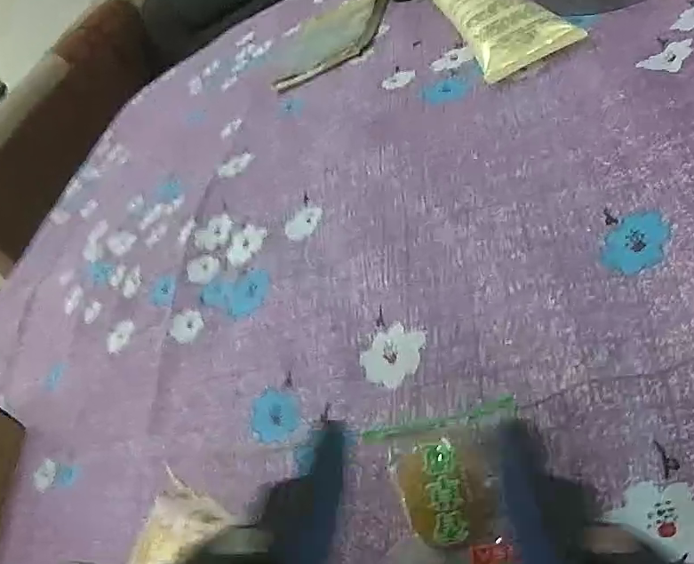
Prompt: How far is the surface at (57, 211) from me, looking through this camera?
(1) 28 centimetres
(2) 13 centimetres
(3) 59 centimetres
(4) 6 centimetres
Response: 3

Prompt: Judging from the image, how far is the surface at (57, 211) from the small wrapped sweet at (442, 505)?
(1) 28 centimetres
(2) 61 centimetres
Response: 2

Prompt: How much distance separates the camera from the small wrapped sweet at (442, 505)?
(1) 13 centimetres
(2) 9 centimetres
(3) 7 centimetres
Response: 1

